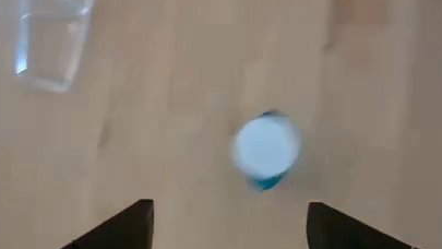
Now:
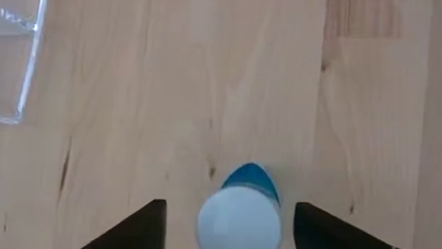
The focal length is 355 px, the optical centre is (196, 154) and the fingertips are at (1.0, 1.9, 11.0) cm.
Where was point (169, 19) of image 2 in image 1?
[197, 7]
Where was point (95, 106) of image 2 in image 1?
[134, 76]
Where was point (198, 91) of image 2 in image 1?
[221, 65]
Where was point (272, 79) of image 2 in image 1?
[284, 57]
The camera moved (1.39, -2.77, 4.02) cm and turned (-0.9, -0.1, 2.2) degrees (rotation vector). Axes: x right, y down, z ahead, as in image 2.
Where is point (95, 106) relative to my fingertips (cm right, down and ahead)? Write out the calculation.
In image 1: (134, 76)
Lens distortion: small
Without the rotation = (134, 76) rotated by (0.9, 0.1, -2.2) degrees = (131, 73)
Parallax in x = 131 - 95 = 36 px
Pixels from centre = 131 - 196 = -65 px
Depth = (focal length × move right - pixels from centre × move ahead) / parallax = (355 × 1.39 - (-65) × 4.02) / 36 = (493.45 - (-261.3)) / 36 = 754.75 / 36 = 21.0 cm
Right of the camera = (x - centre x) × depth / focal length = (95 - 196) × 21.0 / 355 = -6.0 cm
Down from the camera = (y - centre y) × depth / focal length = (106 - 154) × 21.0 / 355 = -2.8 cm
Offset = (right, down, depth) - fingertips = (-6.0, -2.8, 21.0) - (1.0, 1.9, 11.0) = (-7.0, -4.7, 10.0) cm
Would closing now pinch that exact spot? no
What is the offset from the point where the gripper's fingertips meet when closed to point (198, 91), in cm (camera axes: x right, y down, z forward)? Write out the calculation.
In image 1: (221, 65)
Lens distortion: small
Without the rotation = (221, 65) rotated by (0.9, 0.1, -2.2) degrees = (218, 58)
Parallax in y = 58 - 91 = -33 px
Pixels from centre = 58 - 154 = -96 px
Depth = (focal length × move down - pixels from centre × move ahead) / parallax = (355 × (-2.77) - (-96) × 4.02) / (-33) = (-983.35 - (-385.92)) / (-33) = -597.43 / (-33) = 18.1 cm
Right of the camera = (x - centre x) × depth / focal length = (198 - 196) × 18.1 / 355 = 0.1 cm
Down from the camera = (y - centre y) × depth / focal length = (91 - 154) × 18.1 / 355 = -3.2 cm
Offset = (right, down, depth) - fingertips = (0.1, -3.2, 18.1) - (1.0, 1.9, 11.0) = (-0.9, -5.1, 7.1) cm
Would closing now pinch that exact spot? no
